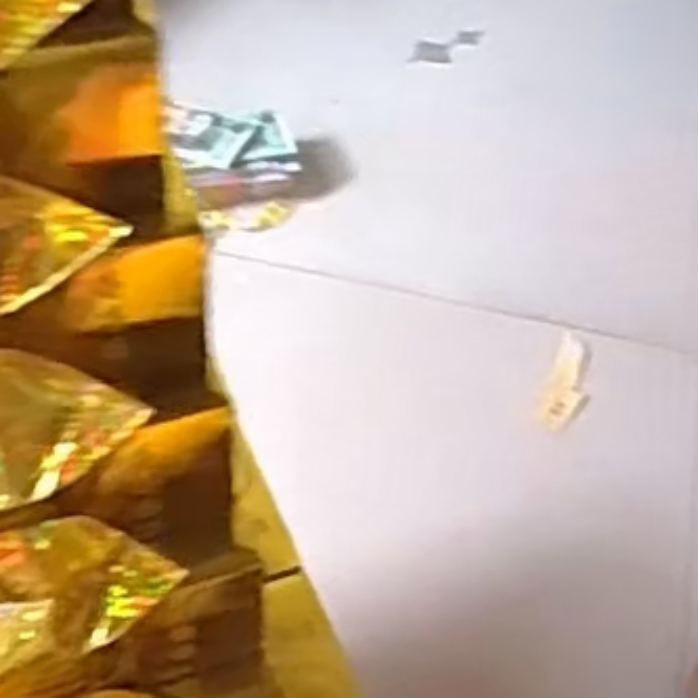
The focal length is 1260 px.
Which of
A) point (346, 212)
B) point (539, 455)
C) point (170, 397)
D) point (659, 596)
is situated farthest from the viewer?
point (346, 212)

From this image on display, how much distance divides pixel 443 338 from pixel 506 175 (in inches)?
8.66

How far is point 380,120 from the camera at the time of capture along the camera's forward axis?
1388 mm

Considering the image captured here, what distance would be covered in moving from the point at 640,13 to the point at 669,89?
0.351 ft

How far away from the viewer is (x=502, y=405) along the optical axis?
1.11 metres

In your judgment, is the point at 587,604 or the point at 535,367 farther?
the point at 535,367

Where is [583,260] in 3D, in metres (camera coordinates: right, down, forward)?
(0.227, -0.085, 1.205)

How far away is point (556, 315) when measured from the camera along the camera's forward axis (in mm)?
1169

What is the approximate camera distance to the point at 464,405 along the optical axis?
1.12 meters

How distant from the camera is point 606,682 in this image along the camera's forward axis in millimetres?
953

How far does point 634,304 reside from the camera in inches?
46.04

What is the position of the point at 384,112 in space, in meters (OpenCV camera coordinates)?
(0.041, -0.264, 1.409)

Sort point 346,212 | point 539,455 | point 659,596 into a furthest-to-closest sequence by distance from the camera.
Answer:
1. point 346,212
2. point 539,455
3. point 659,596

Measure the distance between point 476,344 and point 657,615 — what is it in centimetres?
30.2

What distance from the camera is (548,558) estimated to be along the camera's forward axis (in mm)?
1037

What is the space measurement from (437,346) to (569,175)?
0.27m

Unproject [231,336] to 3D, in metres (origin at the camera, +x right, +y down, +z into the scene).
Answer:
(-0.107, -0.011, 1.168)

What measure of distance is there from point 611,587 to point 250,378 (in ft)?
1.23

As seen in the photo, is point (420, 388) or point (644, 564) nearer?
point (644, 564)

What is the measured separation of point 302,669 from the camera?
542 mm

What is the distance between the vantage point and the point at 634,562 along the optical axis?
999 mm

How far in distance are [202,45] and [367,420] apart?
1.856ft

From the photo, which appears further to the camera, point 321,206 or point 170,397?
point 321,206
